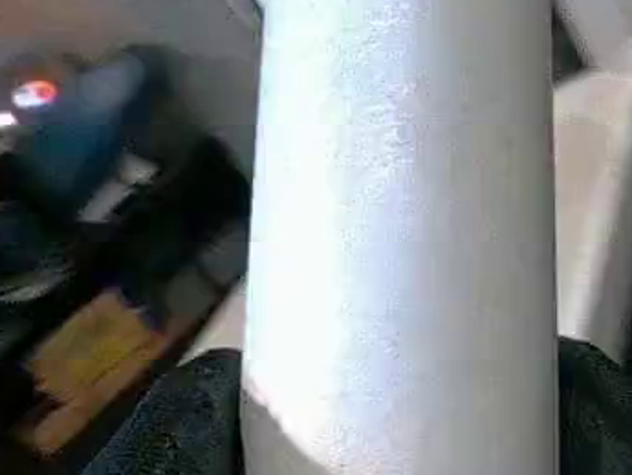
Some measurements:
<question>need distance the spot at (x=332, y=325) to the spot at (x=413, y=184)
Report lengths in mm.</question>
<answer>18 mm</answer>
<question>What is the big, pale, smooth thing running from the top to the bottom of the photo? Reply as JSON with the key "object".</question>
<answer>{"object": "white cylinder"}</answer>
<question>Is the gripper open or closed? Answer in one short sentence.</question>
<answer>The gripper looks open, with its dark fingers apart on either side of a pale cylinder.</answer>
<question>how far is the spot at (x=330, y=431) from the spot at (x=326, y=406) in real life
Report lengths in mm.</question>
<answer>3 mm</answer>
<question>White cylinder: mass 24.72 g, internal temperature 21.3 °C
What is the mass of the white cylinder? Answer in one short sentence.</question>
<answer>The white cylinder has a mass of 24.72 g.</answer>
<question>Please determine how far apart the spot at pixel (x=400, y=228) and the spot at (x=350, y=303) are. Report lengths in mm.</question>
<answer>10 mm</answer>
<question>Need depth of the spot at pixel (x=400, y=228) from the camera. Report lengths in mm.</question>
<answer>82 mm</answer>
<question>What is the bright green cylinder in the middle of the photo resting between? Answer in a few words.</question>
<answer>It's white, not green; between dark gripper fingers.</answer>
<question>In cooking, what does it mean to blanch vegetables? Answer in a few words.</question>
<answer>Boil briefly, then cool in ice water.</answer>
